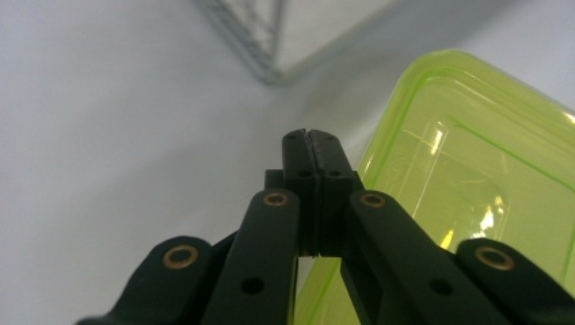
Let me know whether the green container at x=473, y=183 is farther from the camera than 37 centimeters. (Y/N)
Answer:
N.
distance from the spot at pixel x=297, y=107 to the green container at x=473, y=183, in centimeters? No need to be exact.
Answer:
10 centimeters.
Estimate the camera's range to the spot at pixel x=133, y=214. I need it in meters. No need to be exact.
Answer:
0.13 meters.
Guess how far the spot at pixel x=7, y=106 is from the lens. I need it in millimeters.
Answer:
134 millimeters.
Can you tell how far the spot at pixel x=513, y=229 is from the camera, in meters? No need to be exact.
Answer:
0.15 meters.
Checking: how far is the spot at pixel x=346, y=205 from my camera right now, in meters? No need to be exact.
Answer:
0.08 meters.
